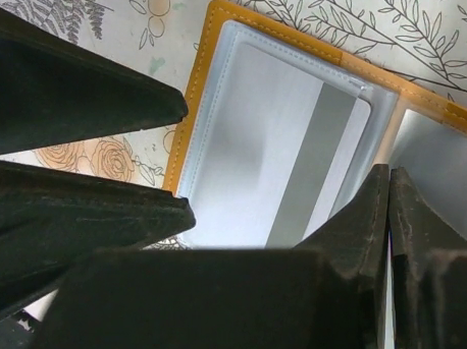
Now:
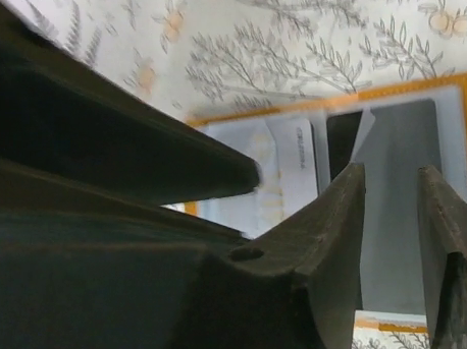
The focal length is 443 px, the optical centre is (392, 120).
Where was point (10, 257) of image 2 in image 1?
on the gripper
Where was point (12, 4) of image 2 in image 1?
out of view
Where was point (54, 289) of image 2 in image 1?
on the gripper
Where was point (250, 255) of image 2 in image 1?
on the gripper
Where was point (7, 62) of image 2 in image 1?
moved
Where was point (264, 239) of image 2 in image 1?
on the gripper
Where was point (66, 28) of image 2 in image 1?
out of view
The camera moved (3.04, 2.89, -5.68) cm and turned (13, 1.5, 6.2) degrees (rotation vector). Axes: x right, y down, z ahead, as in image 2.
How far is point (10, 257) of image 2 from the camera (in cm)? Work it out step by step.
In image 1: it moves with the camera, so can't triangulate
Estimated depth: about 3.4 cm
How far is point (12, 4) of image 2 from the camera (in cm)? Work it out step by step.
In image 1: out of view, so can't triangulate
Estimated depth: about 28.8 cm
